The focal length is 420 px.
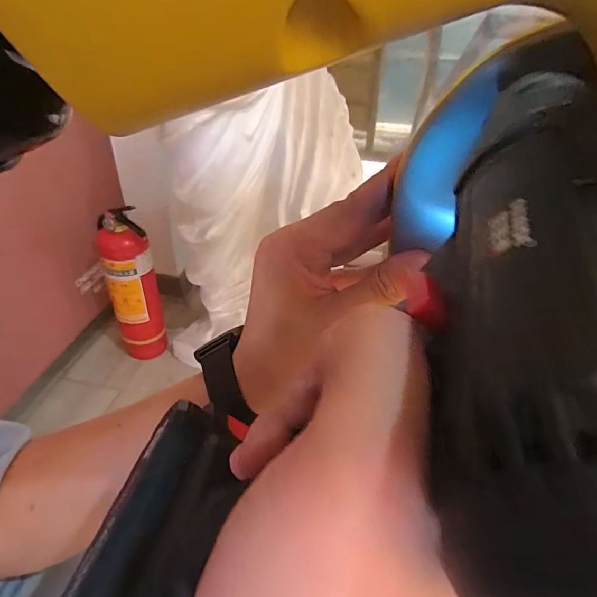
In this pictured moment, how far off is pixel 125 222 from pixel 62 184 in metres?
0.158

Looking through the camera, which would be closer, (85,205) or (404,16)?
(404,16)

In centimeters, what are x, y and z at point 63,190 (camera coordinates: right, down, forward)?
(-55.7, -25.0, 98.9)

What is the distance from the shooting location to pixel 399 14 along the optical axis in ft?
0.247

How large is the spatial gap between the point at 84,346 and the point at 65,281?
287mm

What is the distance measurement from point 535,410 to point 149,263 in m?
1.072

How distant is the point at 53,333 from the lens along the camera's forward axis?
113.8cm

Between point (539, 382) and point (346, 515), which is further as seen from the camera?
point (539, 382)

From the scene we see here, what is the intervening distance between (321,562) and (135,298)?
1.128 metres

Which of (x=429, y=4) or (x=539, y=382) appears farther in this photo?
(x=539, y=382)

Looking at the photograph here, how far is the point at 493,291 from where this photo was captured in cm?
10.7

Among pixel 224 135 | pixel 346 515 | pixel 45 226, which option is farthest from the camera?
pixel 45 226

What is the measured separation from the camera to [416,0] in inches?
2.88

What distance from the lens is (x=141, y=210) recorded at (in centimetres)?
101.8

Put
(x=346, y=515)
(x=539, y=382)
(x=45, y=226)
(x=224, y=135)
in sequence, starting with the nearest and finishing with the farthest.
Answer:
1. (x=346, y=515)
2. (x=539, y=382)
3. (x=224, y=135)
4. (x=45, y=226)

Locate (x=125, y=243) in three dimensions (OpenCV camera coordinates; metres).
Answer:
(-0.433, -0.134, 1.041)

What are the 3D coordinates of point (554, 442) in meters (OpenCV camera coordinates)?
(0.065, 0.037, 0.109)

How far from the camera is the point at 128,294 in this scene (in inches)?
42.95

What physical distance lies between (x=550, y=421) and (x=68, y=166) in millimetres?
1095

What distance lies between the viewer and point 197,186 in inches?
34.35

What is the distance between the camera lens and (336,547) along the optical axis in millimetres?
68

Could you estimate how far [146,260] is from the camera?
1.069 meters

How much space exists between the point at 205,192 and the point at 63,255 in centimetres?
48.4
